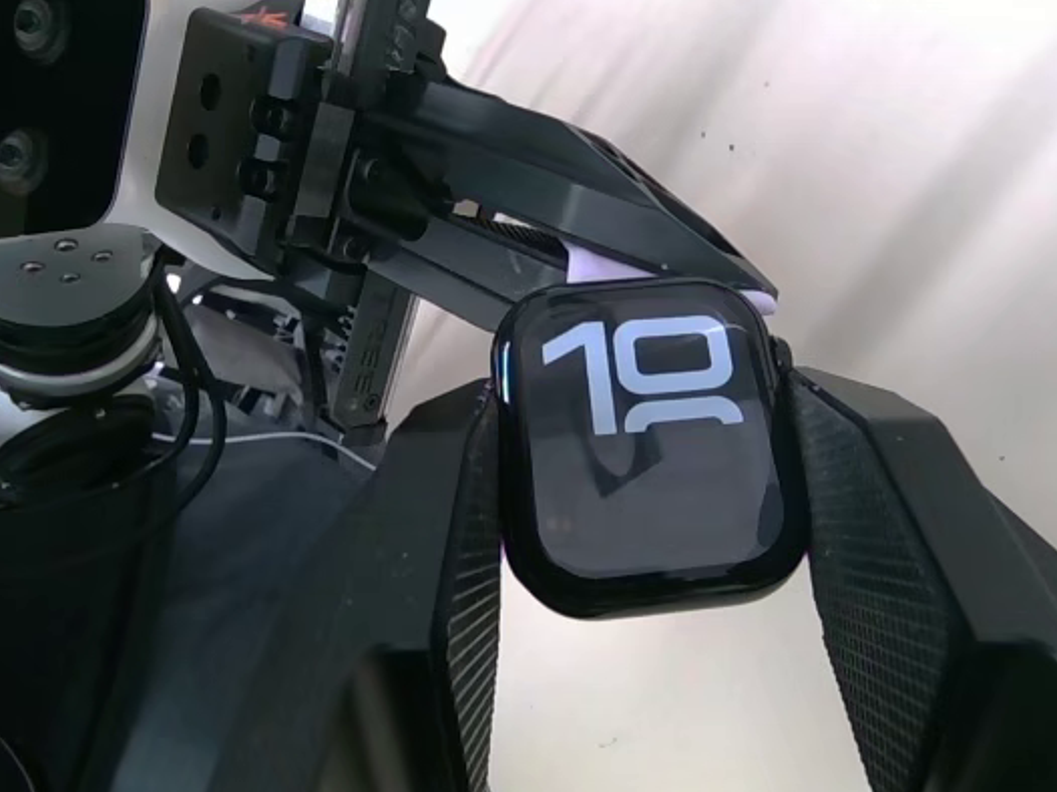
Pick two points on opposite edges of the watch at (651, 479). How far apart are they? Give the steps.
True span: about 4.0 cm
Endpoints: (638, 282), (660, 611)
Span in pixels = sqrt((660 - 638)^2 + (611 - 282)^2) = 330 px
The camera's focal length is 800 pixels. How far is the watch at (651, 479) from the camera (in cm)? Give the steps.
Distance from the camera = focal length * true span / span in pixels = 800 * 4.0 / 330 = 9.7 cm
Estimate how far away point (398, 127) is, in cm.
12.9
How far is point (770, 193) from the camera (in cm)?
20.6
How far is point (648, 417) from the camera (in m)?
0.092
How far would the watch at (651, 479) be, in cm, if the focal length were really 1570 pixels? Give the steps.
Distance from the camera = focal length * true span / span in pixels = 1570 * 4.0 / 330 = 19.0 cm
